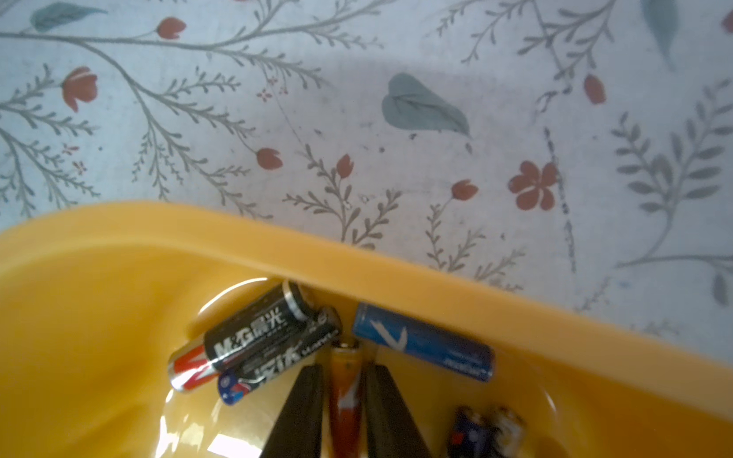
[INFO] distance camera to the blue battery at 423,341: 9.4 cm.
[INFO] distance camera to the gripped orange battery at 343,396: 9.0 cm.
[INFO] distance camera to the point at 430,207: 10.6 cm.
[INFO] distance camera to the point at 534,264: 10.6 cm.
[INFO] distance camera to the point at 427,397: 10.2 cm.
[INFO] distance camera to the point at 133,446: 9.5 cm.
[INFO] the point at 623,225 camera depth: 10.7 cm.
